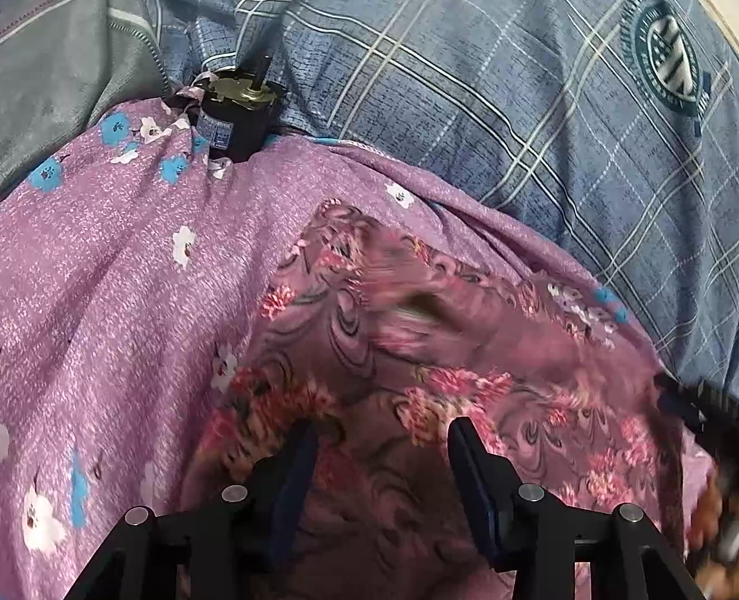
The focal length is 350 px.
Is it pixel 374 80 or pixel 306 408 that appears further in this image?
pixel 374 80

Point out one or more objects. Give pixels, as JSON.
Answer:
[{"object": "small black motor-like box", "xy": [236, 115]}]

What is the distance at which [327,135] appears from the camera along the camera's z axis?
225 millimetres

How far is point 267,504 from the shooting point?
0.063 metres

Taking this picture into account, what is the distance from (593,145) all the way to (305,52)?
21.6 centimetres

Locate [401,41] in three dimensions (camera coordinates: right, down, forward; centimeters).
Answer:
(2.0, -17.7, 18.9)

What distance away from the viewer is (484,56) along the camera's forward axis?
188mm

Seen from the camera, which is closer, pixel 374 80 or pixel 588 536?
pixel 588 536

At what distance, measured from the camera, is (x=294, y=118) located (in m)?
0.222

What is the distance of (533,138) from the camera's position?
211 millimetres

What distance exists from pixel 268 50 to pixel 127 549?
0.889 ft

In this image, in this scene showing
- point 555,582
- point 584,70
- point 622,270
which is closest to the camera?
point 555,582

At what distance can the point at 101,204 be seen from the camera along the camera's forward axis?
11.2cm

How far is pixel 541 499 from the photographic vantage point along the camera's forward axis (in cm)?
6.3

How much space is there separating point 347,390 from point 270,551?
68mm

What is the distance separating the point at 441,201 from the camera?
22.0cm

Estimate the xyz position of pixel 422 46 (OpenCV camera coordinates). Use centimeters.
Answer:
(3.4, -17.3, 18.9)

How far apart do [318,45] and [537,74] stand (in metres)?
0.152
